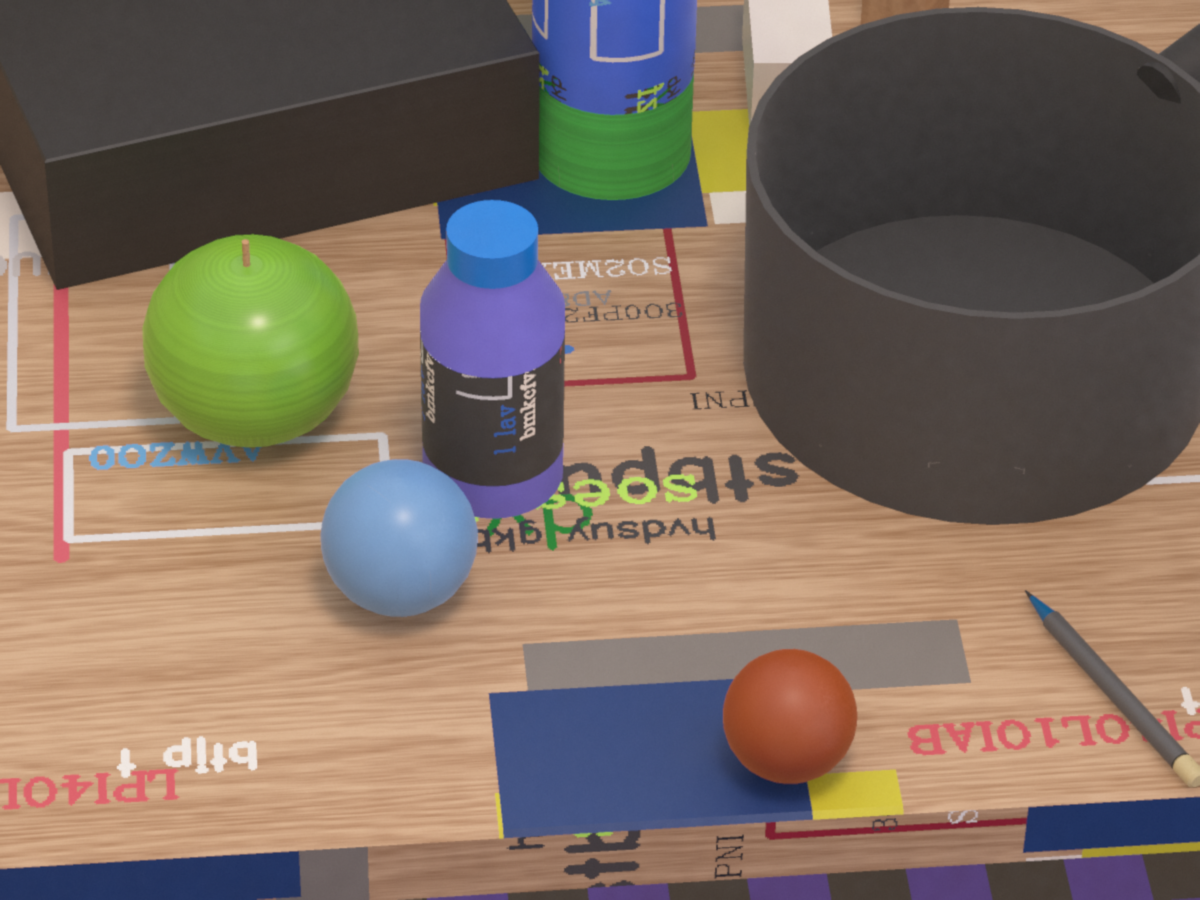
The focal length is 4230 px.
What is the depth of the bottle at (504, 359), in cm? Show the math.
True size ≈ 4.8 cm
Edge pixels: (420, 359), (564, 359)
Size in pixels = 564 - 420 = 144 px
Distance = focal length · true size / size in pixels = 4230 · 4.8 / 144 = 141.0 cm
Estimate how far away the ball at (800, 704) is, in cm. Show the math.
True size ≈ 4.2 cm
Edge pixels: (742, 763), (837, 668)
Size in pixels = √((837 - 742)² + (763 - 668)²) = 134 px
Distance = focal length · true size / size in pixels = 4230 · 4.2 / 134 = 132.6 cm
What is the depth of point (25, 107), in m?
1.507
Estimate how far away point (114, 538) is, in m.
1.431
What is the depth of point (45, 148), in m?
1.490
